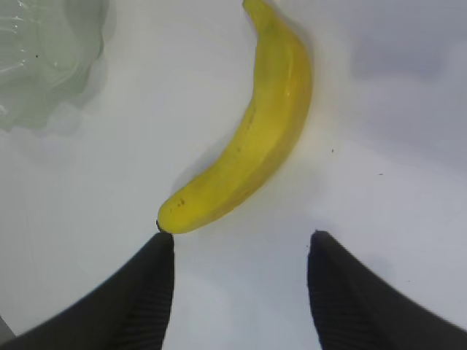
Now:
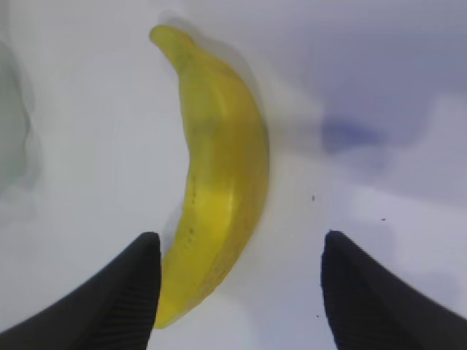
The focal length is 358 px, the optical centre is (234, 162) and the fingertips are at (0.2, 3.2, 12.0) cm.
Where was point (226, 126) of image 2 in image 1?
[288, 84]
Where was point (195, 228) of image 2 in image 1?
[242, 148]
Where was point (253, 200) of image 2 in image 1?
[289, 141]
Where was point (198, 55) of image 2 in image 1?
[279, 24]
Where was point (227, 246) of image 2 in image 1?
[261, 168]
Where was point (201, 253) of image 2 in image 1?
[241, 168]
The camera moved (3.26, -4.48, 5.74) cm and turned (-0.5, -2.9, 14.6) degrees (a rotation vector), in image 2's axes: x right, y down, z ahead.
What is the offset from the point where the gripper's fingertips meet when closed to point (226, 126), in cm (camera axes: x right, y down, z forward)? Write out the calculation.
Same point in image 1: (288, 84)
Lens distortion: small
Corrected for the turn = (288, 84) rotated by (0.5, 2.9, -14.6) degrees = (285, 67)
Disparity in x = 285 - 226 = 59 px
Pixels from centre = 285 - 234 = 51 px
Depth = (focal length * move right - pixels from centre * move ahead) / disparity = (358 * 3.26 - 51 * 5.74) / 59 = (1167.08 - 292.74) / 59 = 874.34 / 59 = 14.8 cm
Right of the camera = (x - centre x) * depth / focal length = (226 - 234) * 14.8 / 358 = -0.3 cm
Down from the camera = (y - centre y) * depth / focal length = (126 - 162) * 14.8 / 358 = -1.5 cm
From the fingertips = (right, down, depth) - fingertips = (-0.3, -1.5, 14.8) - (0.2, 3.2, 12.0) = (-0.5, -4.7, 2.8) cm
Between the fingers? no
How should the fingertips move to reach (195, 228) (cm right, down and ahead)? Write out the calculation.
Same point in image 1: (242, 148)
Lens distortion: small
Corrected for the turn = (242, 148) rotated by (0.5, 2.9, -14.6) degrees = (256, 141)
Disparity in y = 141 - 228 = -87 px
Pixels from centre = 141 - 162 = -21 px
Depth = (focal length * move down - pixels from centre * move ahead) / disparity = (358 * (-4.48) - (-21) * 5.74) / (-87) = (-1603.84 - (-120.54)) / (-87) = -1483.3 / (-87) = 17.0 cm
Right of the camera = (x - centre x) * depth / focal length = (195 - 234) * 17.0 / 358 = -1.9 cm
Down from the camera = (y - centre y) * depth / focal length = (228 - 162) * 17.0 / 358 = 3.1 cm
From the fingertips = (right, down, depth) - fingertips = (-1.9, 3.1, 17.0) - (0.2, 3.2, 12.0) = (-2.1, -0.1, 5.0) cm
Between the fingers? no
